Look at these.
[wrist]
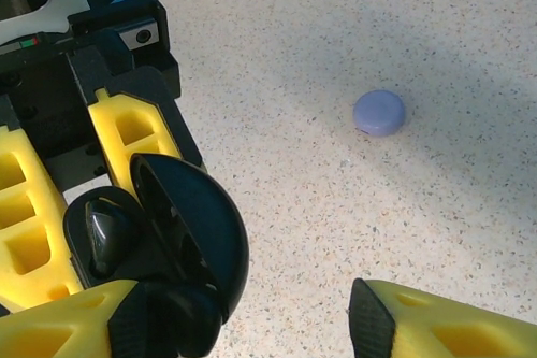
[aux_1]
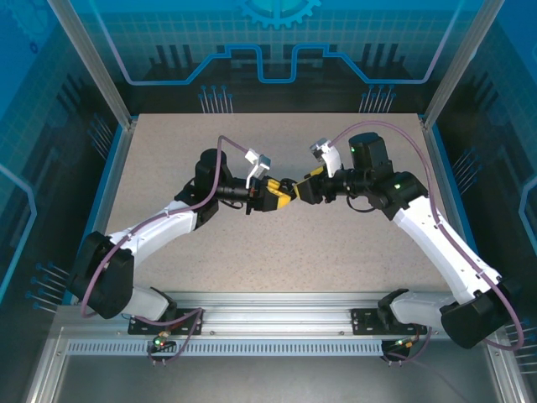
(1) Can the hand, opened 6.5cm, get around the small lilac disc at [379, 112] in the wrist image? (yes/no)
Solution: yes
